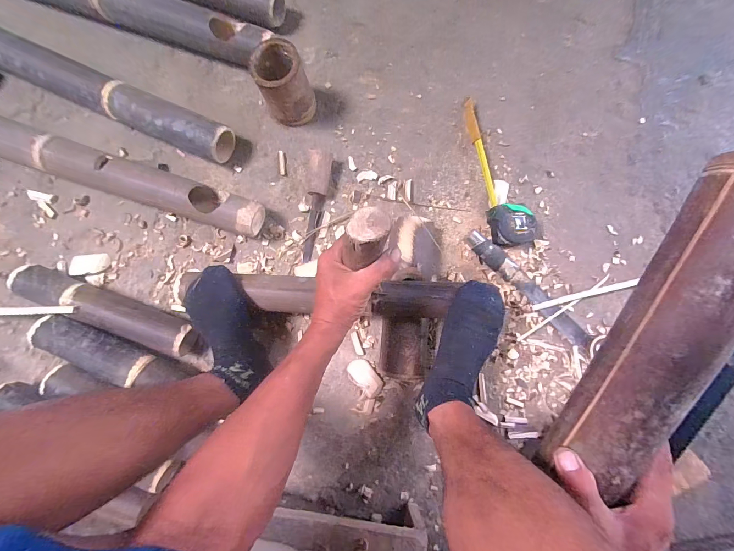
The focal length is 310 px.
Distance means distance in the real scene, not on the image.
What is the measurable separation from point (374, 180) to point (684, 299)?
1.596ft

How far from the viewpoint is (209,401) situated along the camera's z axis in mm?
402

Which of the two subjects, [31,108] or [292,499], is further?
[31,108]

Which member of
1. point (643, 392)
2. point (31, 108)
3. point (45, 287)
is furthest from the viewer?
point (31, 108)

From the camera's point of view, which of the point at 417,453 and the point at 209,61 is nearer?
the point at 417,453

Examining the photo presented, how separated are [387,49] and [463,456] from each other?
2.399ft

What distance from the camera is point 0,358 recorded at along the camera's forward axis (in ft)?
1.861

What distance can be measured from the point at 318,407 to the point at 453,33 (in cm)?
78.9

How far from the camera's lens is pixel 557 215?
2.049 feet

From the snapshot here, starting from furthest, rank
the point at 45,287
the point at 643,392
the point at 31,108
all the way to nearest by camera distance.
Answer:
the point at 31,108 → the point at 45,287 → the point at 643,392

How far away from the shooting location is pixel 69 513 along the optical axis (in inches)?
10.26

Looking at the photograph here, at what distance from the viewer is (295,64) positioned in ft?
1.692

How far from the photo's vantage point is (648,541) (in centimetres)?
25.2

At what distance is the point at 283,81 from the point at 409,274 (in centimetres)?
38.0

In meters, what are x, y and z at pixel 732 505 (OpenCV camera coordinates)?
(0.648, 0.408, 0.557)

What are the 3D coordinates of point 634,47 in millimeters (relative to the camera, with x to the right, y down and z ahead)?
(573, -488, 673)

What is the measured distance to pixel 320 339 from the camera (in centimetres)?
36.0

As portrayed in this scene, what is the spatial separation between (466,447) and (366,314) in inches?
9.47

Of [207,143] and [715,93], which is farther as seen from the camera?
[715,93]

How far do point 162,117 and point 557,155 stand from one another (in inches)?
29.22

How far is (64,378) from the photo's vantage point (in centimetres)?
50.5

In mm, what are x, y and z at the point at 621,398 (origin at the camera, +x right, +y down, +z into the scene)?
(204, 99, 253)

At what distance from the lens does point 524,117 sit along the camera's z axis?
64.3cm
